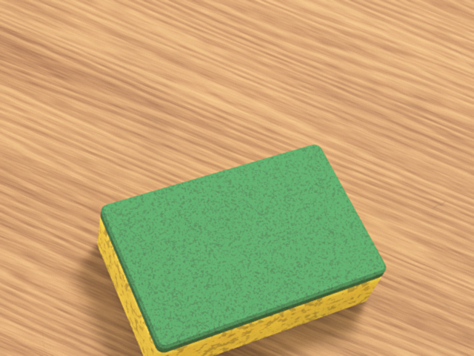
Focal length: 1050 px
lens-to-point at <118, 231> distance	411mm
distant one of the point at <67, 339>, the point at <239, 25>	The point at <239, 25>
viewer distance to the sponge at pixel <238, 254>	415mm
the point at <106, 74> compared to the point at <171, 346>, nearer	The point at <171, 346>
depth at the point at <298, 96>	500mm
viewer distance to the point at <330, 316>	441mm
direct distance the point at <330, 316>–the sponge at pixel <238, 254>	54mm
